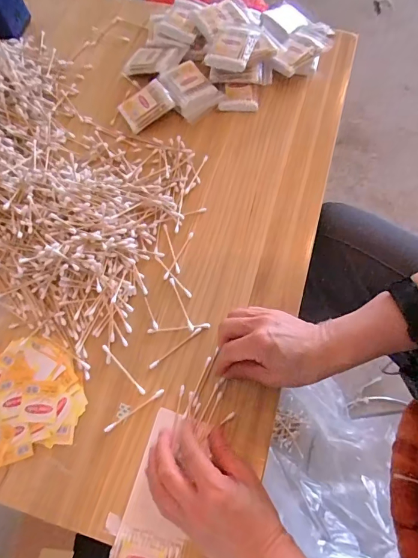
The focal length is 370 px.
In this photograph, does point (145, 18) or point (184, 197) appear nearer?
point (184, 197)

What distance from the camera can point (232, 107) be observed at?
0.580 meters

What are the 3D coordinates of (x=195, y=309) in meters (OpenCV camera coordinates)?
(-0.017, 0.038, 0.456)

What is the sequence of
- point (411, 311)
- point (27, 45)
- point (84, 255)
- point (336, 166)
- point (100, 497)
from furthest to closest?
point (336, 166)
point (27, 45)
point (84, 255)
point (100, 497)
point (411, 311)

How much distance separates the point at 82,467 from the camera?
0.399 m

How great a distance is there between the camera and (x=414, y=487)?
44.2 cm

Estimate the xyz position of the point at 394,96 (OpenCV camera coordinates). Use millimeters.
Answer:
(648, -637, 1296)

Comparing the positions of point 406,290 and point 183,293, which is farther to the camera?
point 183,293

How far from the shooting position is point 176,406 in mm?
413

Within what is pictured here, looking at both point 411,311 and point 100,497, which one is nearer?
point 411,311

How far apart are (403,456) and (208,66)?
60.5cm

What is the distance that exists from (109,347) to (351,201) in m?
0.991

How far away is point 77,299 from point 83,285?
0.020 metres

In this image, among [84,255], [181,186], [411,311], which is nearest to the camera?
[411,311]

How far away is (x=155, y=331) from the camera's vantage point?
1.466ft

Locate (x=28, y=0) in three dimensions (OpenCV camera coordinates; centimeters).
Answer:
(-32.0, -49.3, 65.7)

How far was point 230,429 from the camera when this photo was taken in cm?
40.1

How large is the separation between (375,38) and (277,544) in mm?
1572

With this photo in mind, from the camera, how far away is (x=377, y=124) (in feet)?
4.137

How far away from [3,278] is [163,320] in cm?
21.8

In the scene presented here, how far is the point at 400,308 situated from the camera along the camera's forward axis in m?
0.347

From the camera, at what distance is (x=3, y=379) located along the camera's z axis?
1.393ft

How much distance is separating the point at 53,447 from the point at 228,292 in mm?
264
